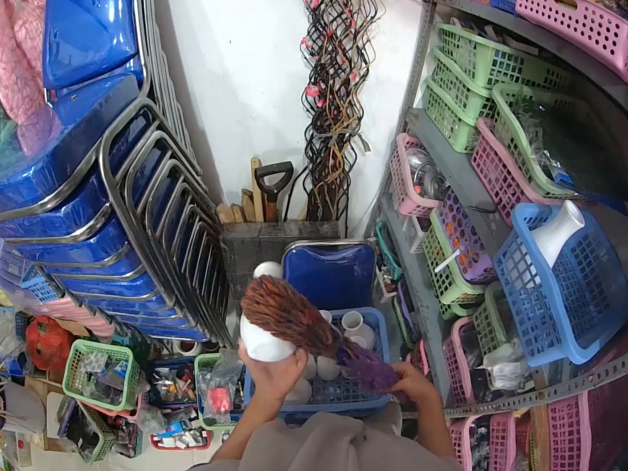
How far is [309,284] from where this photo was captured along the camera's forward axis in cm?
94.1

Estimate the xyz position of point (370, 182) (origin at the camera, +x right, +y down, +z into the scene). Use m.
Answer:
(0.259, -0.242, 1.216)

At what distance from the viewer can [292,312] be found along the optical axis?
1.173 ft

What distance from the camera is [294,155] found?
3.357 feet

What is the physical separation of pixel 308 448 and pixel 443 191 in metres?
0.85

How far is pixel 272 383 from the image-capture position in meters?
0.43

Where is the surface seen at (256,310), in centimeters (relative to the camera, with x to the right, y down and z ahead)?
(-7.5, 10.0, 34.6)

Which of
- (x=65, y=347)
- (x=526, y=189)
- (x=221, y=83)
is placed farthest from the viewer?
(x=65, y=347)

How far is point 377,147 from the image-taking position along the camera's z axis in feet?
3.49

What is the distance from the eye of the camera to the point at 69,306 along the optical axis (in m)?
0.87

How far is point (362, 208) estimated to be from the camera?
1344 mm

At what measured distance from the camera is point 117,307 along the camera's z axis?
668mm

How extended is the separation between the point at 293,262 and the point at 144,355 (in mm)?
1077

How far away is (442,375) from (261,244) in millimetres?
808

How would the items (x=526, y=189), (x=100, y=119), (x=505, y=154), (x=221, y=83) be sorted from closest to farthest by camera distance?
(x=100, y=119) < (x=526, y=189) < (x=505, y=154) < (x=221, y=83)

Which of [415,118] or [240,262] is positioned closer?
[415,118]

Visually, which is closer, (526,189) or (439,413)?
(439,413)

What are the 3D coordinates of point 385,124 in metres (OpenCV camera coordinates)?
(0.285, -0.434, 0.983)

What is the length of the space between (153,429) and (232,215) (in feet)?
3.80

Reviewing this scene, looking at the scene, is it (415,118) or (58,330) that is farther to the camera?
(58,330)

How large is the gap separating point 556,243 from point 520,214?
9.5 cm

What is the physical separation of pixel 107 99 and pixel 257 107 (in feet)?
1.92

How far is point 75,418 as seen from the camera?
29.15 inches
